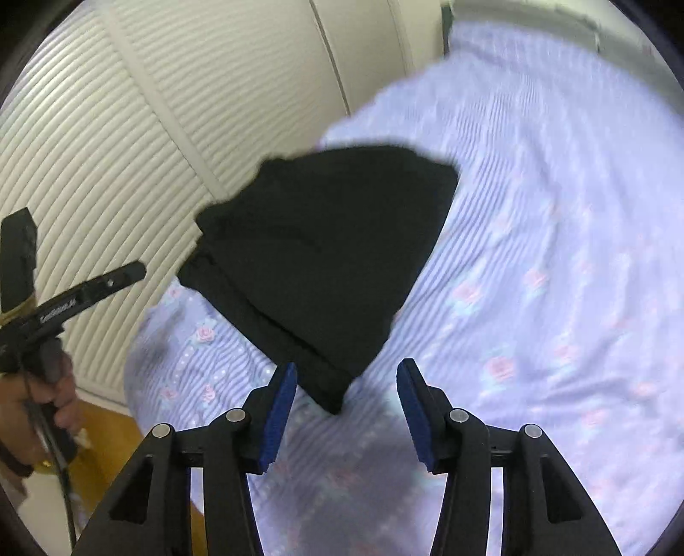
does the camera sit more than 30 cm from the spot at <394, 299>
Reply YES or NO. NO
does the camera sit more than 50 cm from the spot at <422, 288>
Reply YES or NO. NO
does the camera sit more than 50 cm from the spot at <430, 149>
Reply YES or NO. NO
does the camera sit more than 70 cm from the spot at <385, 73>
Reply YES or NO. YES
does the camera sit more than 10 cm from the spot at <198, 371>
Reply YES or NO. YES
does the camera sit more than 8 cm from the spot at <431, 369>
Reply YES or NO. YES
